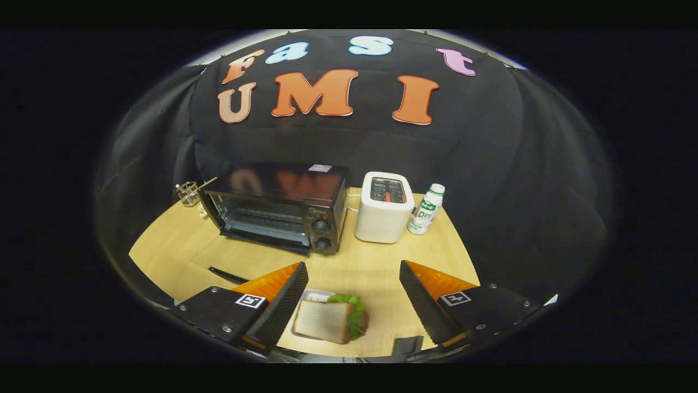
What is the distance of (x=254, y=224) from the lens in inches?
17.69

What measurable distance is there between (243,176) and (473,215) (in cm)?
113.9

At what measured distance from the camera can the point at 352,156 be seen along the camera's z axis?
797 mm

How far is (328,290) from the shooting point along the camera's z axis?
336mm

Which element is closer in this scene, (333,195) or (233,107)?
(333,195)

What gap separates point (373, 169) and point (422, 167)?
23.7cm

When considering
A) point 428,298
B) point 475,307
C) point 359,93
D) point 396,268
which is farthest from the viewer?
point 359,93

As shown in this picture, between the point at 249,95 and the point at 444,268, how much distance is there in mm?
1164

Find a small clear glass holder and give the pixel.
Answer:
[189, 193]

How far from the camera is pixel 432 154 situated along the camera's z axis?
735mm

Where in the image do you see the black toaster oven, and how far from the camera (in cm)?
[278,210], 49.9 cm

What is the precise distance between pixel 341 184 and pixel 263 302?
335 millimetres

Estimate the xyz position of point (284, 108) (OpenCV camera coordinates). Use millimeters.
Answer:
(-321, -507, 675)

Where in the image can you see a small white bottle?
[427, 210]

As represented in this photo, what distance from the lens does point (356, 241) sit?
483 mm

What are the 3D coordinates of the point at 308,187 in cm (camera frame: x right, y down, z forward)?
(-9.4, -3.9, 36.2)

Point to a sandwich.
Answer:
(332, 319)

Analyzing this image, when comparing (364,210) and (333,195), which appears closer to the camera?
(333,195)

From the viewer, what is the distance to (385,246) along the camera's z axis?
0.48 metres

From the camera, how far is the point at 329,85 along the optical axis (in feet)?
1.94

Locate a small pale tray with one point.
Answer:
[311, 296]

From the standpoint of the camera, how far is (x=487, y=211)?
862mm

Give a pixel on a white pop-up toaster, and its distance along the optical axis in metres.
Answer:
(384,207), 0.397 metres
